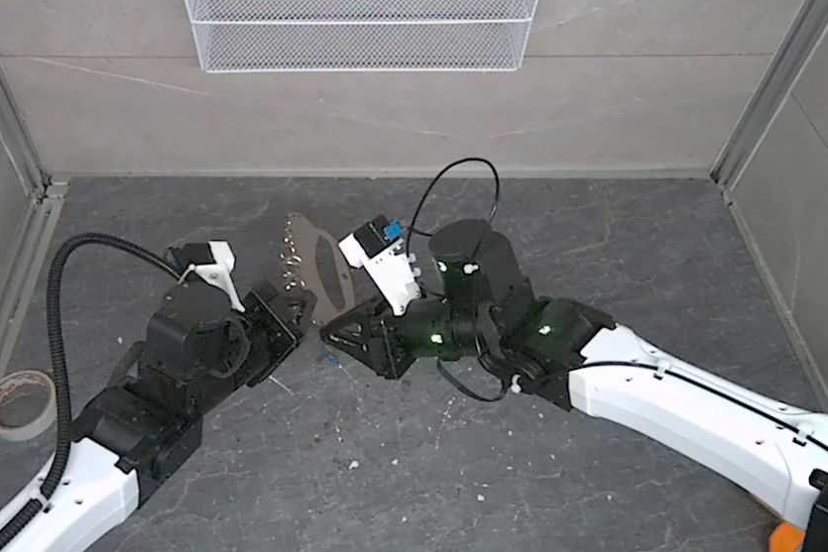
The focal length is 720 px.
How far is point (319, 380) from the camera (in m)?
0.99
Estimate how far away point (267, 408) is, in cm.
96.1
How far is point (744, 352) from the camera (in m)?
1.02
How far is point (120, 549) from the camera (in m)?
0.85
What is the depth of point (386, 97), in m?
1.15
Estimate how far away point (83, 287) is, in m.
1.09
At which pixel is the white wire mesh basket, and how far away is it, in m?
(434, 13), 0.897 m
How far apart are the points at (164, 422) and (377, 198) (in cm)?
69.4
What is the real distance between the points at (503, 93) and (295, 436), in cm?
60.9
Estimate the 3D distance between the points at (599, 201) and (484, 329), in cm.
67.2
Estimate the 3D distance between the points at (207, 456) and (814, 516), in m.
0.68
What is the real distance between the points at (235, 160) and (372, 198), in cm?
24.8
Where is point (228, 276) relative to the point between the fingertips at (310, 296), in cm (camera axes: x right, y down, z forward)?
-7.8, -2.4, -6.2
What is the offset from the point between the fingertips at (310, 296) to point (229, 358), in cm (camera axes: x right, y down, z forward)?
-6.0, 3.9, -16.2
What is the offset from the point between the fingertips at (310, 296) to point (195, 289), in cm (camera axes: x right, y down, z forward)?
-8.6, -2.0, -17.6
